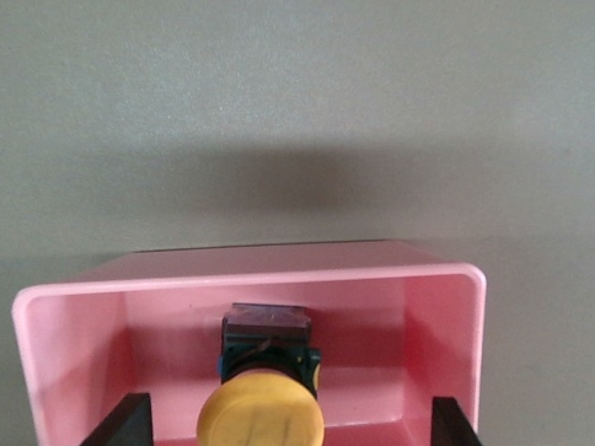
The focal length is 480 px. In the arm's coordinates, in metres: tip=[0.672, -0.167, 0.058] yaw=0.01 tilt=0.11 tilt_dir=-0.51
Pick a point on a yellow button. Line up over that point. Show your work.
Yellow button: at (261, 431)
Going straight down, the gripper lands at: (296, 408)
Error right in the picture ≈ -0.012 m
Error up in the picture ≈ 0.005 m (as if seen from straight overhead; perspective puts the point's pixel below the landing spot)
Picture right, in the arm's axes = (cos(yaw), sin(yaw)) = (cos(0.01), sin(0.01)) = (1.000, 0.010)
Picture up, in the arm's axes = (-sin(yaw), cos(yaw)) = (-0.010, 1.000)
Move = error right · picture right + error up · picture up = -0.012 · (1.000, 0.010) + 0.005 · (-0.010, 1.000) = (-0.012, 0.005) m
New position = tip + move = (0.672, -0.167) + (-0.012, 0.005) = (0.660, -0.162) m
Length of the move = √((-0.012)² + 0.005²) = 0.013 m
Lined up to begin with (within 0.02 m)? 0.013 < 0.02, so yes
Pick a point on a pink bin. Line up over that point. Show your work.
Pink bin: at (448, 332)
Going straight down, the gripper lands at: (296, 408)
Error right in the picture ≈ 0.057 m
Error up in the picture ≈ 0.020 m
Picture right, in the arm's axes = (cos(yaw), sin(yaw)) = (cos(0.01), sin(0.01)) = (1.000, 0.010)
Picture up, in the arm's axes = (-sin(yaw), cos(yaw)) = (-0.010, 1.000)
Move = error right · picture right + error up · picture up = 0.057 · (1.000, 0.010) + 0.020 · (-0.010, 1.000) = (0.057, 0.021) m
New position = tip + move = (0.672, -0.167) + (0.057, 0.021) = (0.729, -0.146) m
Length of the move = √(0.057² + 0.021²) = 0.061 m
Lined up to begin with (within 0.02 m)? 0.061 ≥ 0.02, so no
